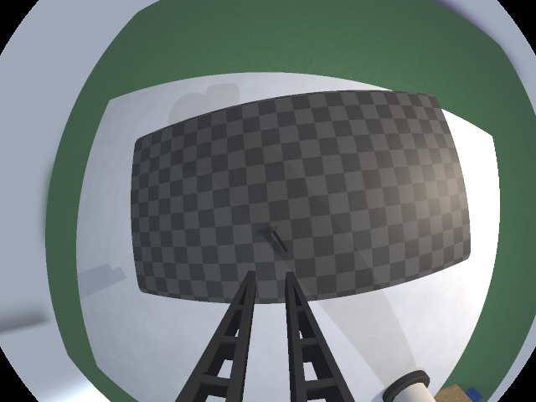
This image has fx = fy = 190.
Along the tool axis, the bolt sits beyond the tool tip by 11.4 centimetres.
From the current fingertip position, the spot at (406, 289) is reached by moving 17.9 centimetres right, 9.3 centimetres down and 7.2 centimetres forward.
Aligning the TCP with the spot at (430, 167) requires a shift to the right.
Seen from the wrist camera, the bolt is offset from the fingertips by 0.7 centimetres right.
